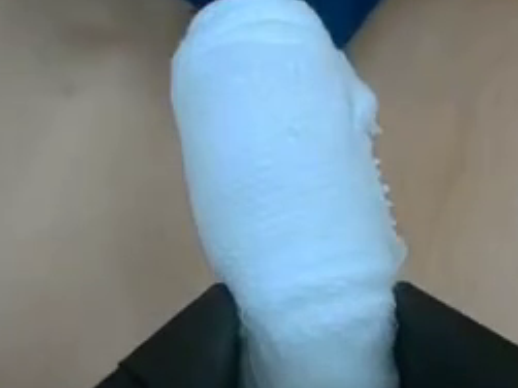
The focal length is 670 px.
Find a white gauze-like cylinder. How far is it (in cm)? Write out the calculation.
Pixel: (281, 308)
Edges: (212, 266), (395, 231)
Size in pixels = sqrt((395 - 212)**2 + (266 - 231)**2) = 186 px
Real size ~ 2.9 cm
Distance = focal length * real size / size in pixels = 670 * 2.9 / 186 = 10.4 cm
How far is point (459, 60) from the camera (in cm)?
19.5
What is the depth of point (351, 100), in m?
0.11
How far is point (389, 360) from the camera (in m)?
0.10
